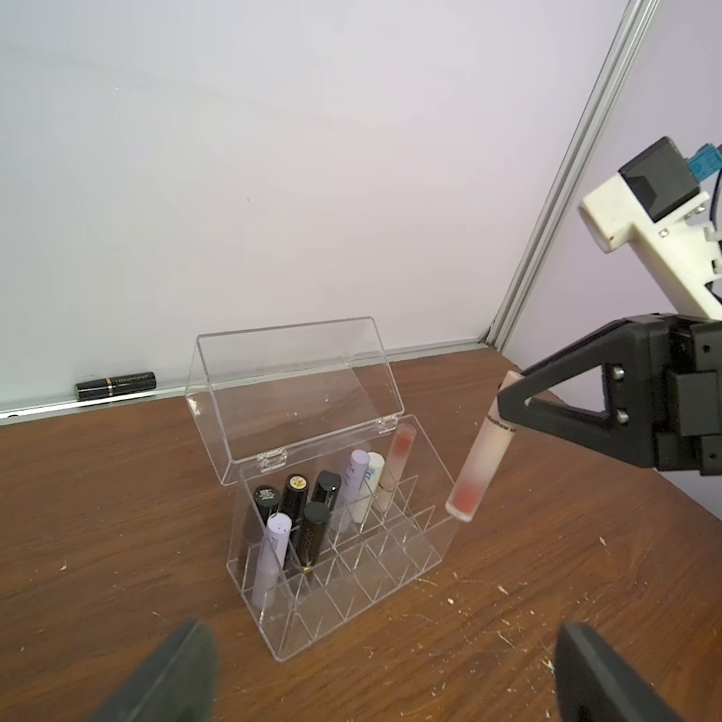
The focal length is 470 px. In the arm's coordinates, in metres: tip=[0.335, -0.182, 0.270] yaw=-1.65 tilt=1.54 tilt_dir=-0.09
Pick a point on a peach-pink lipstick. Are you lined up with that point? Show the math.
Peach-pink lipstick: pixel (477, 472)
Spot straight below the gripper: below the picture
Offset right in the picture ~ 0.082 m
Offset up in the picture ~ 0.162 m
Picture right, in the arm's axes = (cos(yaw), sin(yaw)) = (cos(-1.65), sin(-1.65)) = (-0.079, -0.997)
Picture up, in the arm's axes = (-sin(yaw), cos(yaw)) = (0.997, -0.079)
Move = offset right * picture right + offset up * picture up = 0.082 * (-0.079, -0.997) + 0.162 * (0.997, -0.079) = (0.155, -0.095) m
Goal = tip + move = (0.335, -0.182) + (0.155, -0.095) = (0.490, -0.277) m
Distance to move = sqrt(0.155**2 + (-0.095)**2) = 0.182 m
Lined up (within 0.02 m)? 0.182 >= 0.02, so no
